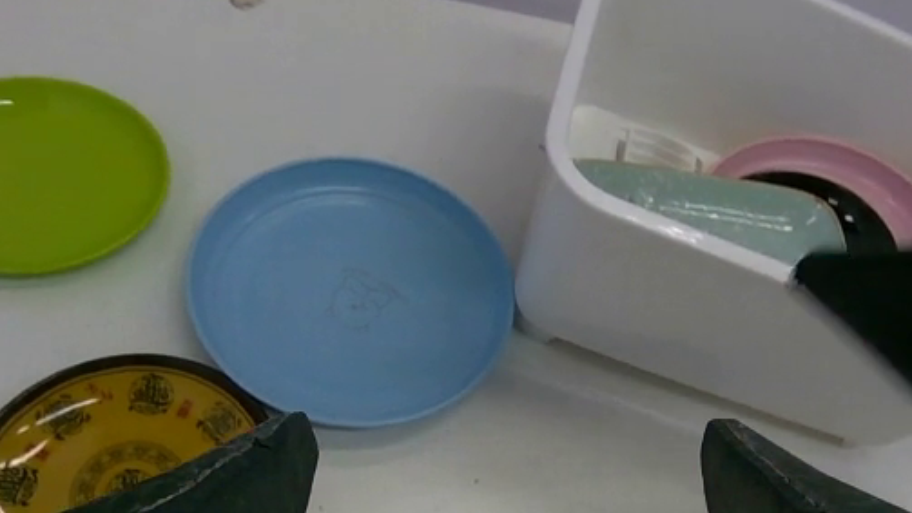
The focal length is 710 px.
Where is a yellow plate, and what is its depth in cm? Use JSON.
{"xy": [111, 423], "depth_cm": 38.3}
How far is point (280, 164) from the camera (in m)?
0.499
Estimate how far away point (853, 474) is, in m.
0.513
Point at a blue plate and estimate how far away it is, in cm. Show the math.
Position in the image: (352, 290)
Endpoints: (189, 293), (512, 293)
Span in pixels = 512 - 189 = 323 px
True span ≈ 19.7 cm
Depth = focal length × true span / span in pixels = 710 × 19.7 / 323 = 43.3 cm
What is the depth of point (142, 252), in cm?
43.7
